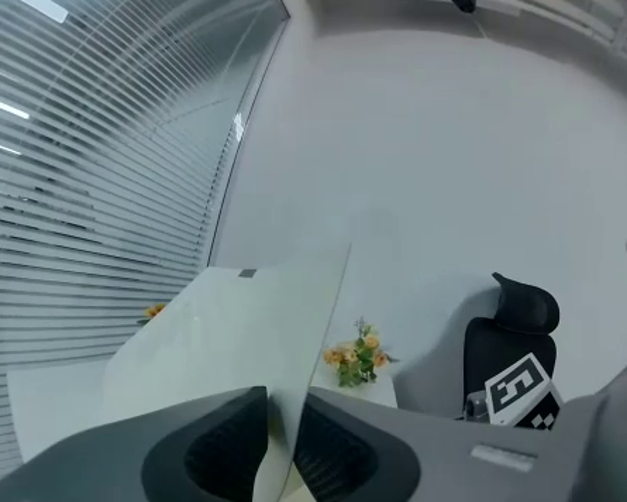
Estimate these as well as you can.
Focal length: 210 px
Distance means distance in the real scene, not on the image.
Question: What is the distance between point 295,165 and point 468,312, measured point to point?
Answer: ~87.5 cm.

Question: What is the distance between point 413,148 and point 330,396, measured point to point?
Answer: ~96.0 cm.

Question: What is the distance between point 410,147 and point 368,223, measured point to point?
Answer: ~37.4 cm.

